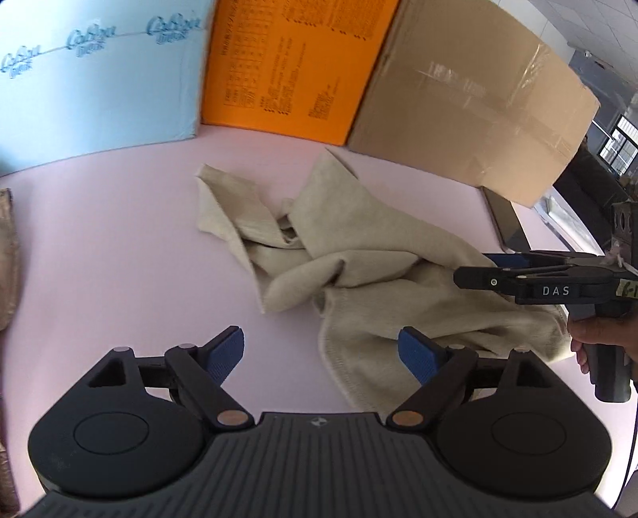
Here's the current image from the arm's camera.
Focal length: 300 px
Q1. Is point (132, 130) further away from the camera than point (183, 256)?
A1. yep

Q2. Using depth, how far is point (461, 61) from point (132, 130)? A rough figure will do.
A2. ~388 millimeters

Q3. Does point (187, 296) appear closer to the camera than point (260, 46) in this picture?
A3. yep

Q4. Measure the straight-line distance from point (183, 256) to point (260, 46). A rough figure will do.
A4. ~247 millimeters

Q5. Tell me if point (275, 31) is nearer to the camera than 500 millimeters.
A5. yep

